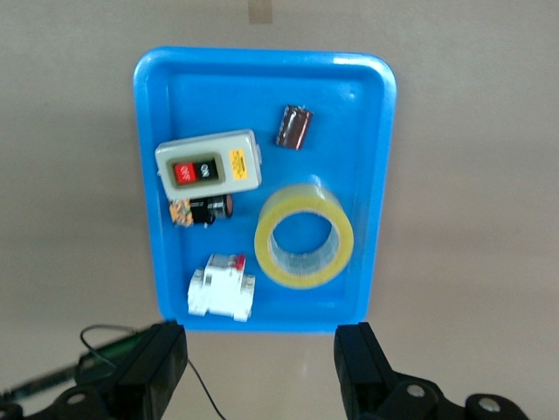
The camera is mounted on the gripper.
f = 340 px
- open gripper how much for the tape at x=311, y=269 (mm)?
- 109 mm
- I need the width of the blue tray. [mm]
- 261 mm
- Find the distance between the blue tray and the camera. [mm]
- 362 mm
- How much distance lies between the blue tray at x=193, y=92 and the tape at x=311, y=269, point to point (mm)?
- 237 mm
